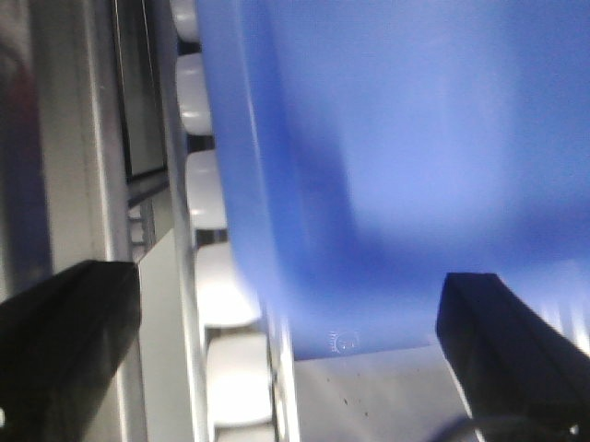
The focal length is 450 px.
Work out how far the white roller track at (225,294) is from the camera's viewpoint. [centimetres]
20.6 centimetres
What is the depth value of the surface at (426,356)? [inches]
9.4 inches
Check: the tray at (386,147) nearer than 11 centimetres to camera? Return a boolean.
false
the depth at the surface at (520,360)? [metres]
0.079 metres
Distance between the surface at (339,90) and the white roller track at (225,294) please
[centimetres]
11.0 centimetres
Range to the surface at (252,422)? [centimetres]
20.7 centimetres
